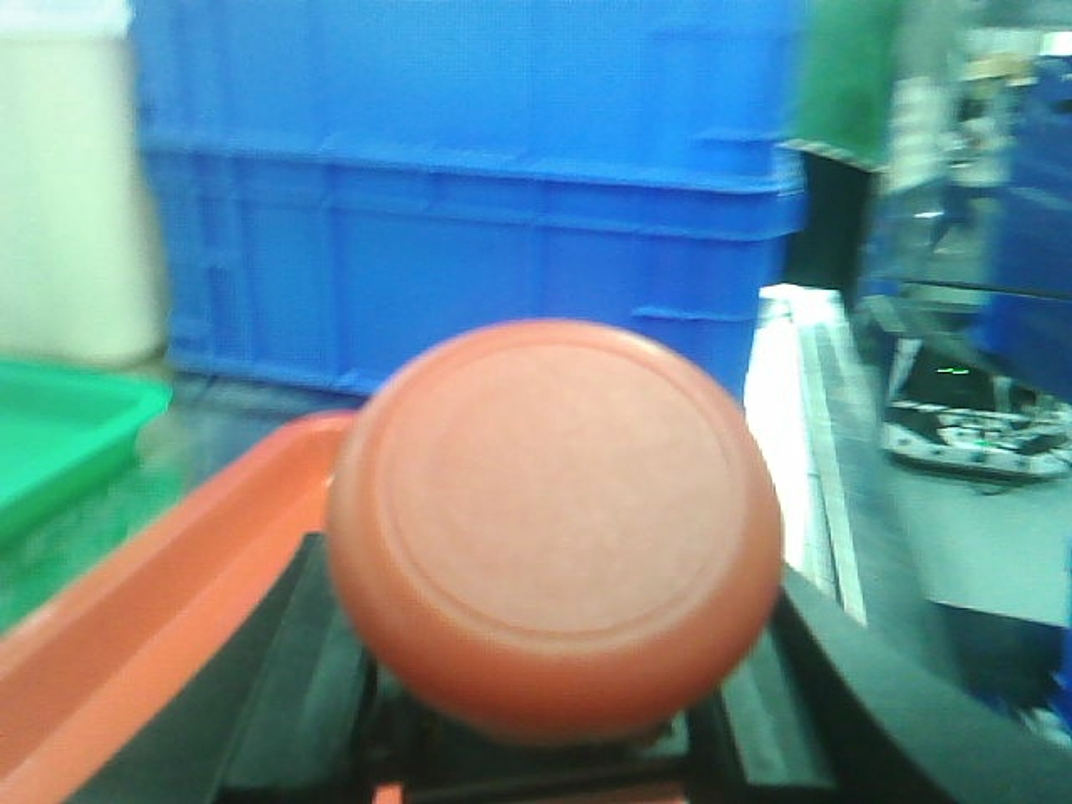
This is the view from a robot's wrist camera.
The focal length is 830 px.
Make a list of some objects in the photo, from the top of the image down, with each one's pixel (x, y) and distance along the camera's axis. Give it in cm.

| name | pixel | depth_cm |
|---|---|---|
| blue plastic crate | [622, 87] | 45.6 |
| blue plastic crate | [307, 270] | 54.5 |
| white plastic container | [82, 275] | 56.7 |
| green plastic tray | [64, 431] | 49.7 |
| orange plastic tray | [79, 677] | 29.9 |
| blue plastic crate | [1061, 700] | 75.9 |

